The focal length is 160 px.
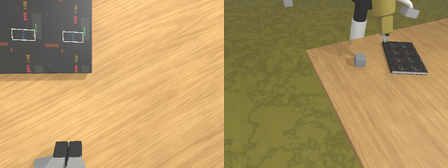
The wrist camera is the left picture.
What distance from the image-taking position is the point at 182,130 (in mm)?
277

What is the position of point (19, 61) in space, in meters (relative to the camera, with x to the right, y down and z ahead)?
(-0.100, -0.025, 0.161)

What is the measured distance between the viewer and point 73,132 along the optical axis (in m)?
0.205

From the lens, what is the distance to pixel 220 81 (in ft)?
0.984

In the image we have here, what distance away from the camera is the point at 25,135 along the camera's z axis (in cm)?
18.0

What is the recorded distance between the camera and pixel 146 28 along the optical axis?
0.785ft

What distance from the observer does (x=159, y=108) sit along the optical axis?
256 millimetres

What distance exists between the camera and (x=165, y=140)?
0.871 ft

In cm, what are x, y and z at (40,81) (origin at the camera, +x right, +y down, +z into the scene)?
(-8.8, -0.3, 18.5)

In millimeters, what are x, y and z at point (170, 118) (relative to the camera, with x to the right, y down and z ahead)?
(87, 55, 266)

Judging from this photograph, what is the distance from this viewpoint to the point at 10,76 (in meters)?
0.172

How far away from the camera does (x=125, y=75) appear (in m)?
0.231
